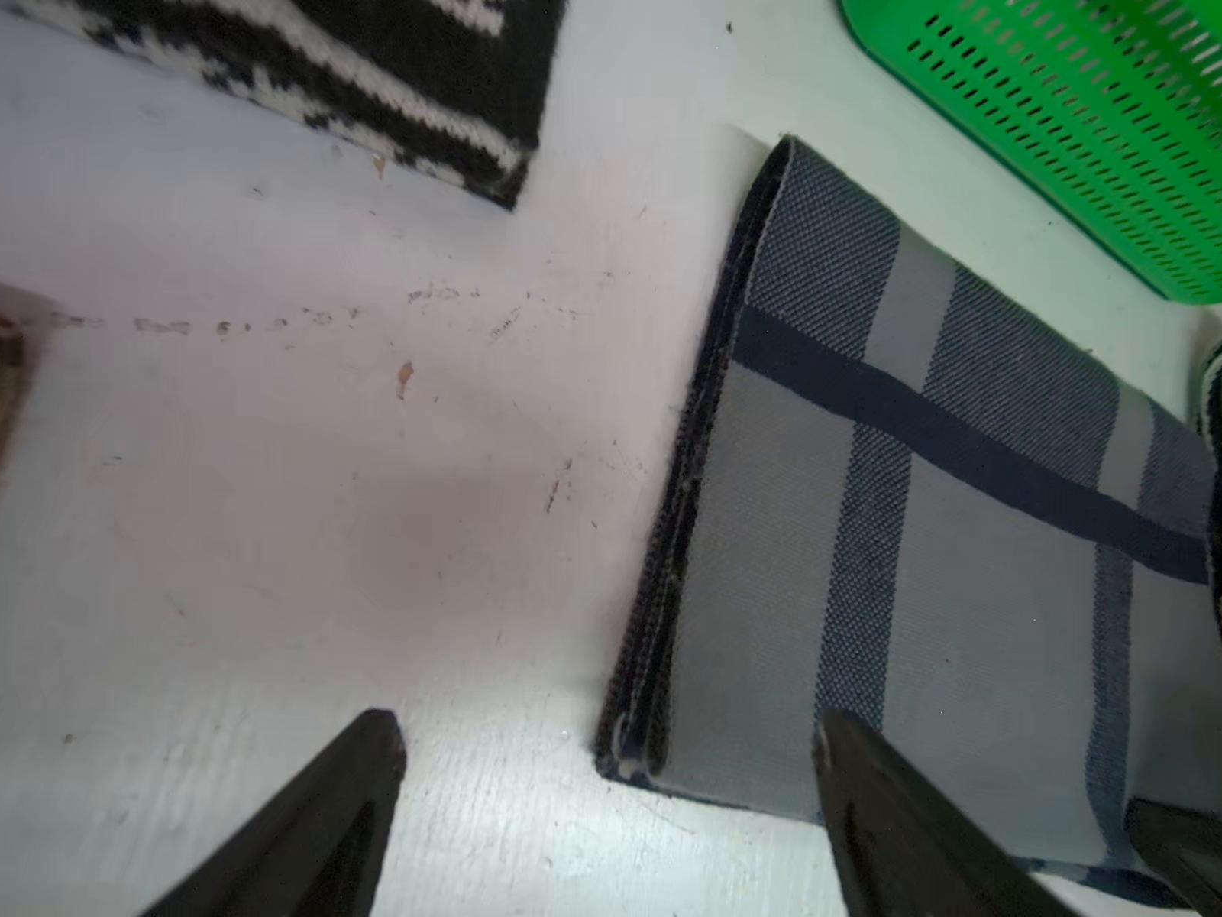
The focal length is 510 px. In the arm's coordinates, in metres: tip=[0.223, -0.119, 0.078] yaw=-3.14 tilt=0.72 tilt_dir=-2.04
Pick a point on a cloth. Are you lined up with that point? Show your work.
Cloth: pixel (926, 552)
Where the gripper would land, going straight down: (521, 662)
Offset right in the picture ~ 0.148 m
Offset up in the picture ~ 0.031 m
Picture right, in the arm's axes = (cos(yaw), sin(yaw)) = (cos(-3.14), sin(-3.14)) = (-1.000, -0.002)
Picture up, in the arm's axes = (-sin(yaw), cos(yaw)) = (0.002, -1.000)
Move = offset right * picture right + offset up * picture up = 0.148 * (-1.000, -0.002) + 0.031 * (0.002, -1.000) = (-0.148, -0.031) m
Goal = tip + move = (0.223, -0.119) + (-0.148, -0.031) = (0.075, -0.150) m
Distance to move = sqrt((-0.148)**2 + (-0.031)**2) = 0.151 m
Lined up (within 0.02 m)? 0.151 >= 0.02, so no
